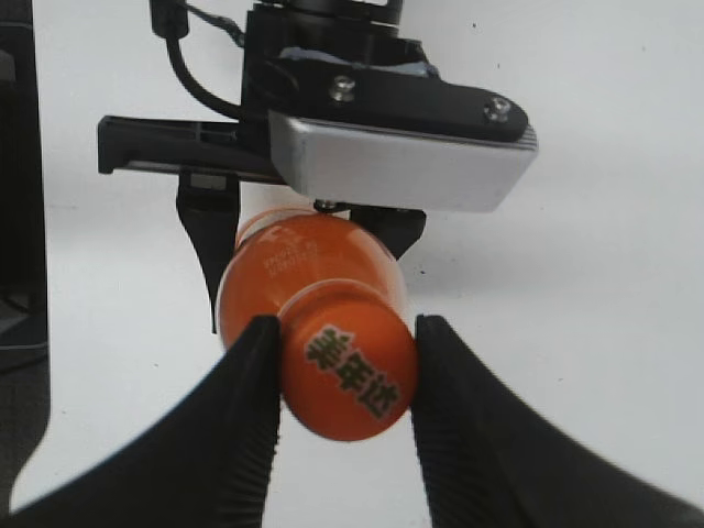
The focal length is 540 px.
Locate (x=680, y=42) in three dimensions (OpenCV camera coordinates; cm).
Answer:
(21.9, -13.6, 36.5)

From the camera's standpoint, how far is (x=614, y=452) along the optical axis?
39.2 cm

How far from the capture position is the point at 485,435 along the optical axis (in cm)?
7.4

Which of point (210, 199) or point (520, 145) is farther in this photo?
point (210, 199)

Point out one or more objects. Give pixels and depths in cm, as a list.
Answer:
- orange cap (347, 369): 10.8 cm

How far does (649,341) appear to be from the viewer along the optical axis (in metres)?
0.39

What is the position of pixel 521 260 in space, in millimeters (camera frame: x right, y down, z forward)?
(114, 11, 370)

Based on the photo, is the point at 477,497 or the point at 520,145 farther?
the point at 520,145

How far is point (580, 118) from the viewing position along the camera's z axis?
36.3 cm

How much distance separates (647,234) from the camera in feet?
1.24

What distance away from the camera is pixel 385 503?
37.5 cm

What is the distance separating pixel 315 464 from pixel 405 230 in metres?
0.21

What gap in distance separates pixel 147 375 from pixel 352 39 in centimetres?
25.8

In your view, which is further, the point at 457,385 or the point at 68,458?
the point at 68,458

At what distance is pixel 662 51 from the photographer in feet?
1.19

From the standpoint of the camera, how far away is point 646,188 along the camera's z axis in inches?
14.73

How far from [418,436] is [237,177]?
140 mm

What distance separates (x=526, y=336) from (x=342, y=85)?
288mm
